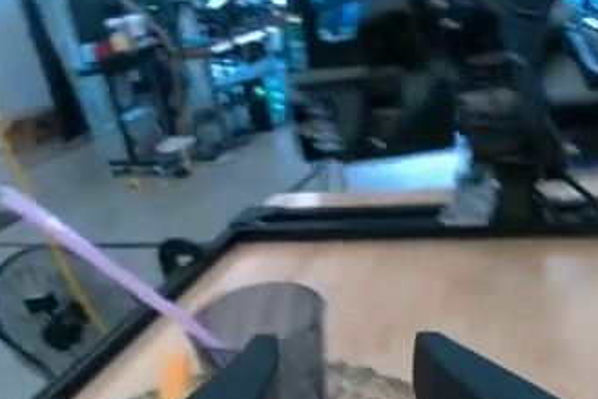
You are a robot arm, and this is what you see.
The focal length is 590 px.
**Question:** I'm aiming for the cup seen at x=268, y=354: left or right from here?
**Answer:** left

